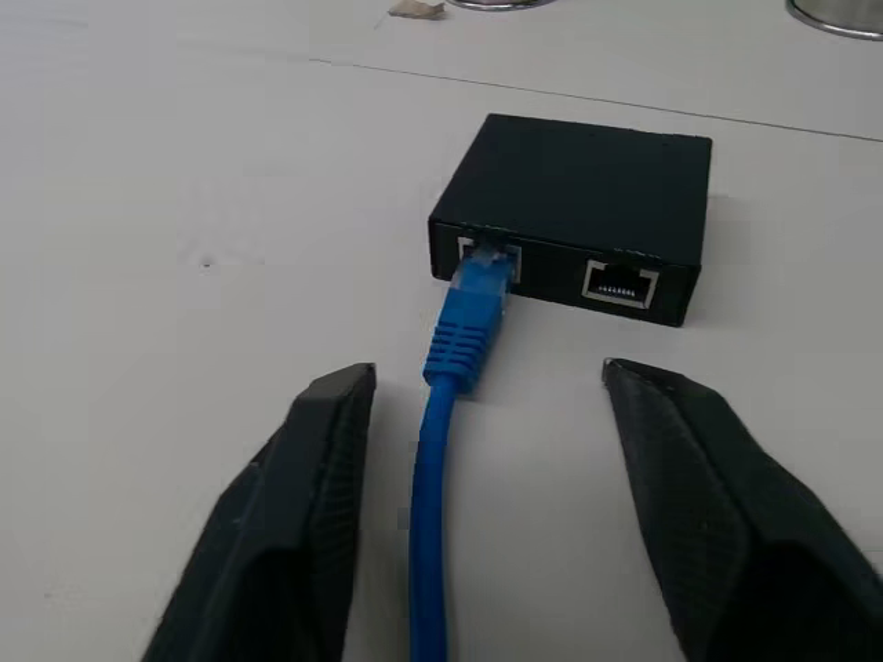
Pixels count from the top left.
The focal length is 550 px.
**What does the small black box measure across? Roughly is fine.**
56 mm.

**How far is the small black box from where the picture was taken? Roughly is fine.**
118 mm.

